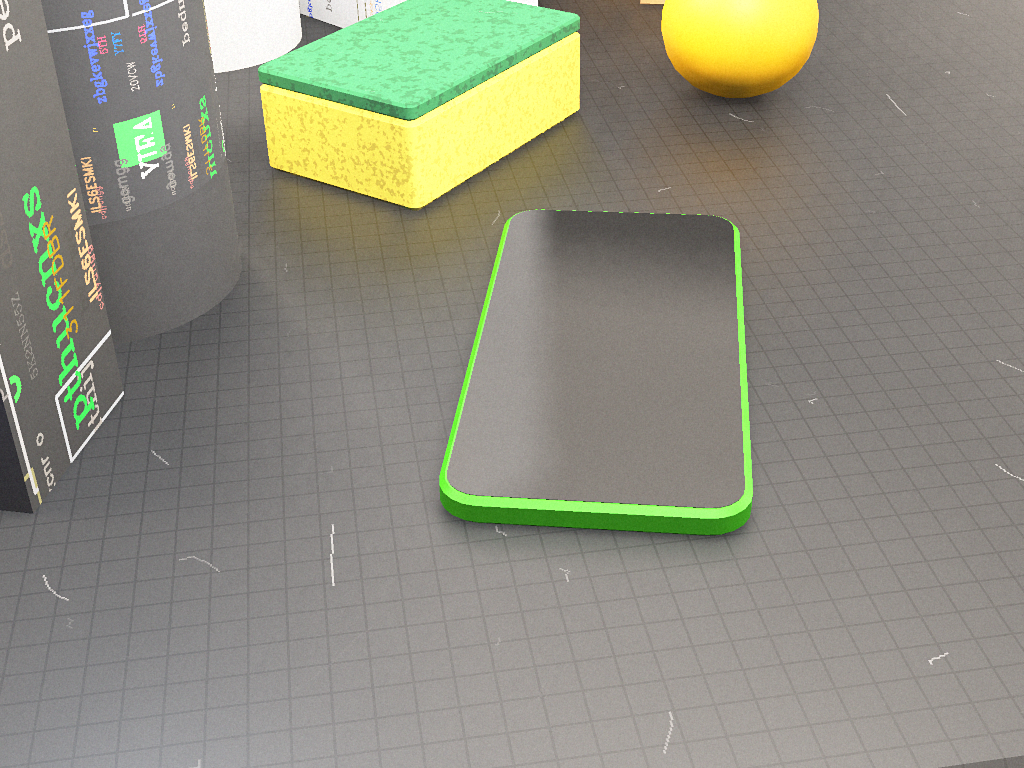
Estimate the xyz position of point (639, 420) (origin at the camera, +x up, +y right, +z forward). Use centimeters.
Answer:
(-1.0, 3.4, 36.2)

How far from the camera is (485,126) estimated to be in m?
0.50

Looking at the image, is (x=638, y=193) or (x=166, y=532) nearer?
(x=166, y=532)

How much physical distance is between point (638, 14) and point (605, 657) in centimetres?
43.0

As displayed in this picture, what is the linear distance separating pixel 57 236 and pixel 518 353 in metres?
0.13

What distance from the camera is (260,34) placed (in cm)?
60.7

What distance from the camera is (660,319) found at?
15.94 inches

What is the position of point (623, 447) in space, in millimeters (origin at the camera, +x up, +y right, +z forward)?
(-16, 29, 352)

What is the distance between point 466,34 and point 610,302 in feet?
0.52

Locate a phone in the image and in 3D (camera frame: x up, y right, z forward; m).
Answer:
(607, 379), at (0.001, 0.026, 0.379)

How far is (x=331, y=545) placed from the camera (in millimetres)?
335

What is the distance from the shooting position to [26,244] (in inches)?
13.06

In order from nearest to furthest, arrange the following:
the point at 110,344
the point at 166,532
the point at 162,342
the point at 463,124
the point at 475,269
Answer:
the point at 166,532
the point at 110,344
the point at 162,342
the point at 475,269
the point at 463,124

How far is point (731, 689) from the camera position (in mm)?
293

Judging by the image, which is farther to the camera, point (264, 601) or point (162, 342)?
point (162, 342)

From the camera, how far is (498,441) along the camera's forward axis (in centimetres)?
35.5

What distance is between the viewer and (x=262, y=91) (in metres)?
0.50

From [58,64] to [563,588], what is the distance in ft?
0.63
